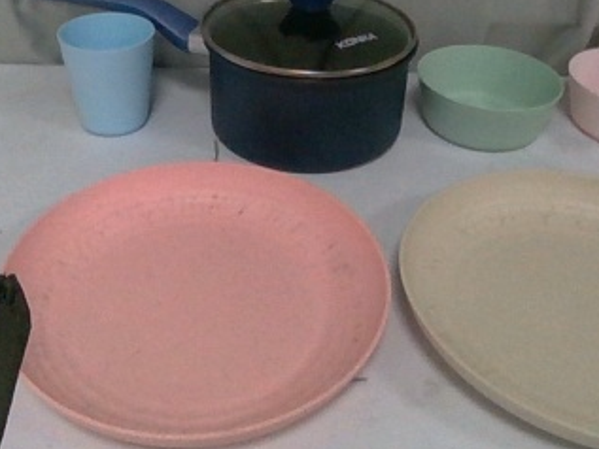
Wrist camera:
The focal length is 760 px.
Q1. If the robot picked up the pink plate at x=208, y=297, which horizontal direction would it need to carry it to reach the beige plate at x=528, y=265?
1. right
2. left
A1. 1

Q2. Looking at the pink plate at x=208, y=297, would the green bowl at x=482, y=89 have to come closer to the camera or go farther from it to end up there?
1. closer
2. farther
A2. 1

Q3. From the camera's view, to reach the green bowl at x=482, y=89, which way must the pink plate at x=208, y=297 travel horizontally?
1. left
2. right
A3. 2

Q4. In the frame, which way do you look from the pink plate at x=208, y=297 to find the green bowl at x=482, y=89: down or up?
1. up
2. down
A4. 1

Q5. From this view, does the green bowl at x=482, y=89 appear wider than 30 cm?
1. No
2. Yes
A5. 1

